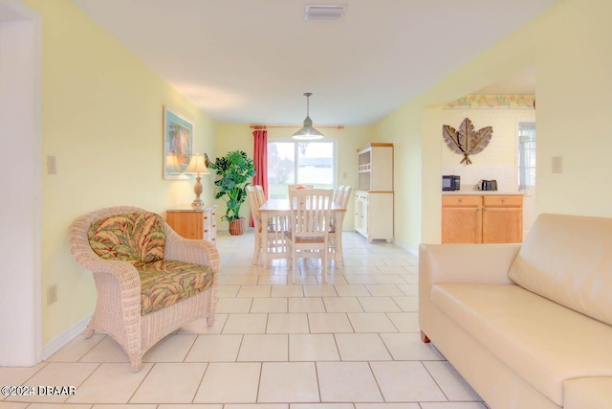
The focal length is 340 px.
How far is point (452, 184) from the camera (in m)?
5.039
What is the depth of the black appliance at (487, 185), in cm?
511.3
